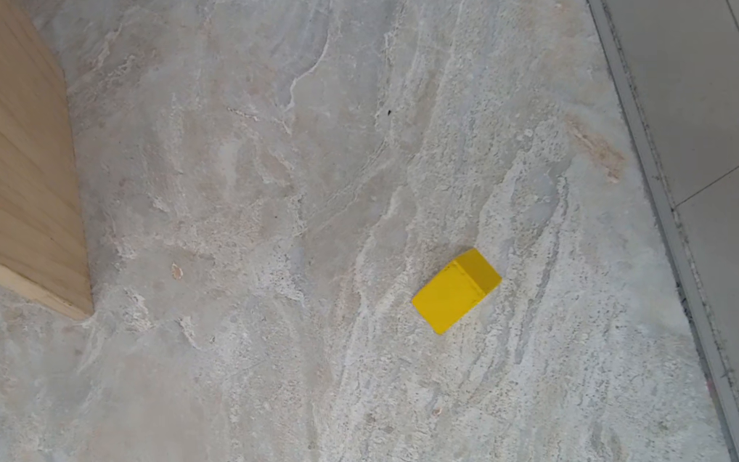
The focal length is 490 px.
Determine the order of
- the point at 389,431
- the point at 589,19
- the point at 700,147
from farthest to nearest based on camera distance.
1. the point at 589,19
2. the point at 700,147
3. the point at 389,431

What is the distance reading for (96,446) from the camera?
0.944 feet

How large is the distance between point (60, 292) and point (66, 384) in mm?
68

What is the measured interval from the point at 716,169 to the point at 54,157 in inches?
18.31

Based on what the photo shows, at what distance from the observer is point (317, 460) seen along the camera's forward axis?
0.989ft

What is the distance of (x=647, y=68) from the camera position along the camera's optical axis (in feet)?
1.50

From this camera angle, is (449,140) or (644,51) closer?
(449,140)

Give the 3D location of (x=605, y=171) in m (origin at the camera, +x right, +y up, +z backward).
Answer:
(0.165, 0.036, -0.399)

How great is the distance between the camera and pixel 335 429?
0.31m

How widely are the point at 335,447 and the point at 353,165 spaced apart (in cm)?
19.1

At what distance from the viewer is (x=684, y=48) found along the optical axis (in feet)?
1.40

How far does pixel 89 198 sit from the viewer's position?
347mm

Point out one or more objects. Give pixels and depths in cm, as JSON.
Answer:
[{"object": "yellow block", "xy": [456, 292], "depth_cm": 33.4}]

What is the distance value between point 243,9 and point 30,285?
0.27 meters

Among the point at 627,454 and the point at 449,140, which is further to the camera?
the point at 449,140

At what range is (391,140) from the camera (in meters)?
0.39

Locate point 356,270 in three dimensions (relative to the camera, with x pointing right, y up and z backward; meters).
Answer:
(-0.012, -0.028, -0.350)

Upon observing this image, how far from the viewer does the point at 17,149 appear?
268mm
